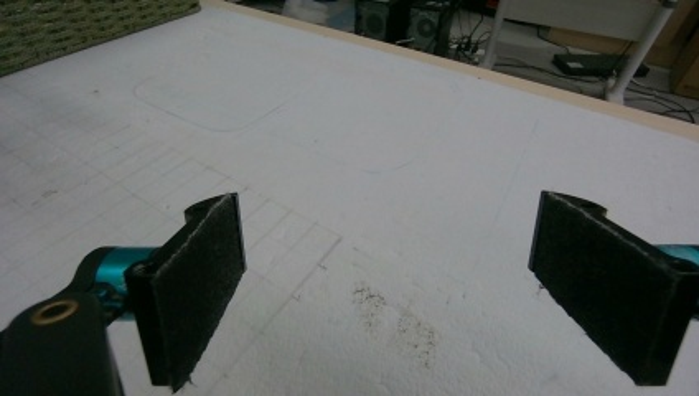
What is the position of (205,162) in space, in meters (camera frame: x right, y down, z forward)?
(-0.107, -0.026, 0.266)

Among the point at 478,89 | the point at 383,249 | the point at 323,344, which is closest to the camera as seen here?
the point at 323,344

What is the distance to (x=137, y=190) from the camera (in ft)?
0.799

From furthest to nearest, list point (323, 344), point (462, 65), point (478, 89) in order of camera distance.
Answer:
1. point (462, 65)
2. point (478, 89)
3. point (323, 344)

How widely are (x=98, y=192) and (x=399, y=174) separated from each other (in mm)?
209

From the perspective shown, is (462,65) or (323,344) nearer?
(323,344)

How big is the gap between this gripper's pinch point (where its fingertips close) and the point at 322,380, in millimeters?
91

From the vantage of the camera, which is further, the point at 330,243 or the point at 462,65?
the point at 462,65

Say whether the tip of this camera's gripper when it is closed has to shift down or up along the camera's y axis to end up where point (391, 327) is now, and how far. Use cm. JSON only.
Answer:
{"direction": "down", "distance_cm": 5.8}

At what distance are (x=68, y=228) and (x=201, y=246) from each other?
200mm

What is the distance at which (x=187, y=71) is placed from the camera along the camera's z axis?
1.224ft

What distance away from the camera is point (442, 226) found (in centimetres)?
22.6

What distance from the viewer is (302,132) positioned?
29.7 centimetres

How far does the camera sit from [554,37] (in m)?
2.134

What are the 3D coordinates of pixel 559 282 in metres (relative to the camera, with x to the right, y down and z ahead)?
(0.053, 0.021, 0.089)

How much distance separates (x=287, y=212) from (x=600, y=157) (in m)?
0.248

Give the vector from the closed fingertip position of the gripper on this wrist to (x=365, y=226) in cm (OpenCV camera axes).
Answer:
(0.1, 1.2, 11.3)

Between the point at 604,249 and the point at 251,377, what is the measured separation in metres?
0.147

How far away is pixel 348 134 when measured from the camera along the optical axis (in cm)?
29.7

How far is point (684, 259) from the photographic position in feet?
0.205

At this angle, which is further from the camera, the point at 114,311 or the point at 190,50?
the point at 190,50

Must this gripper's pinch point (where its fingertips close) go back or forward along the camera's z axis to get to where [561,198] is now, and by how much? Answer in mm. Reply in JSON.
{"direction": "back", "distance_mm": 23}

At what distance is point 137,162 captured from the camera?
10.42 inches

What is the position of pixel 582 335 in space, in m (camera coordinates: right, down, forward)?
(0.116, 0.069, 0.177)

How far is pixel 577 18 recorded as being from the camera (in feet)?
4.926

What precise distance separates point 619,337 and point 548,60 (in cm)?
231.7
